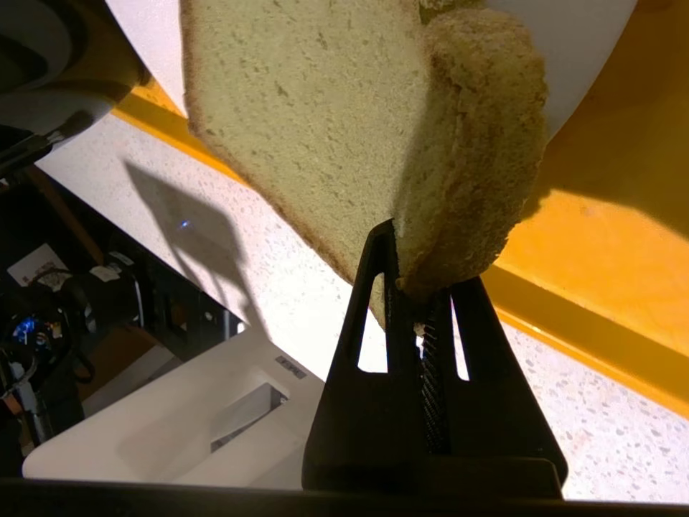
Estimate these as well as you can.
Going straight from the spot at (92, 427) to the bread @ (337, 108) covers 36.5 centimetres.
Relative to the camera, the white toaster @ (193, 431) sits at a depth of 40.0 centimetres.
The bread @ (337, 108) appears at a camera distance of 13.3 centimetres.
